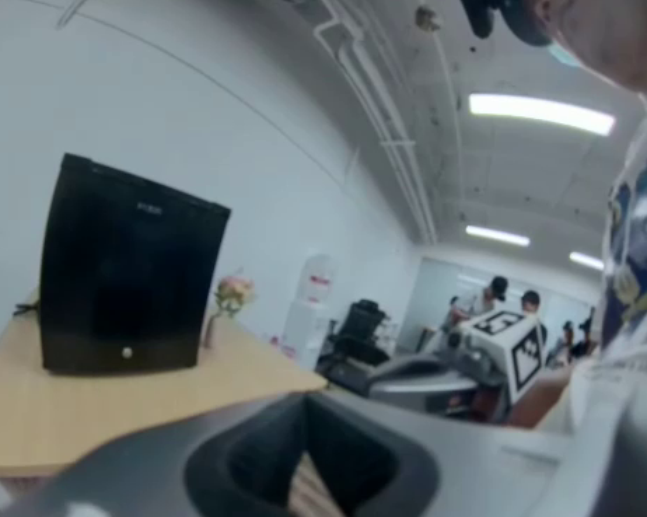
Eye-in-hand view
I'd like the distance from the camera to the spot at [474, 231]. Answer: roughly 401.8 centimeters
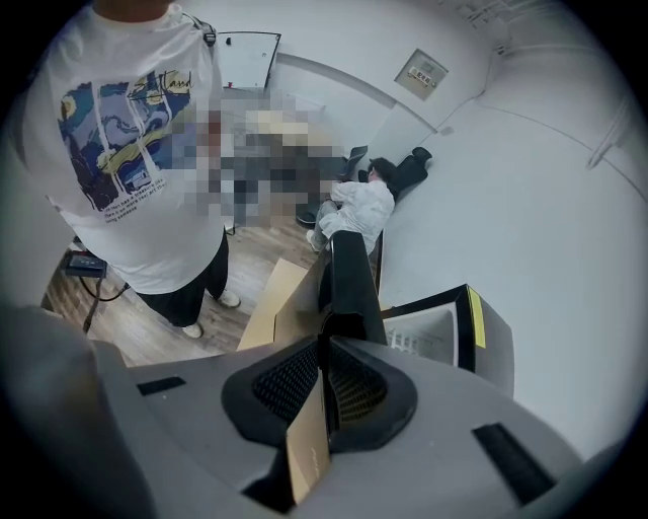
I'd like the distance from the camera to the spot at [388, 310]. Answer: roughly 31.7 centimeters
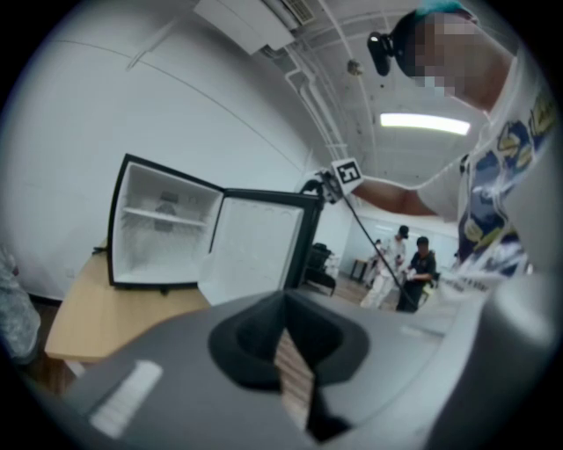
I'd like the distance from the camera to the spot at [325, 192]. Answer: roughly 35.2 centimeters
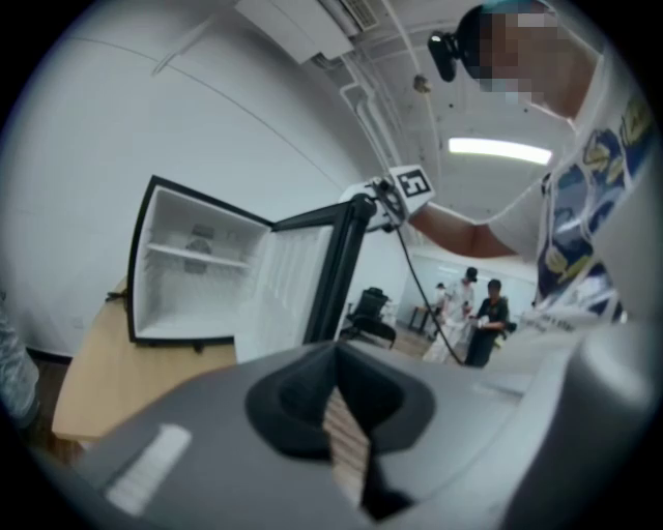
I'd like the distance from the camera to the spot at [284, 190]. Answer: roughly 131.8 centimeters
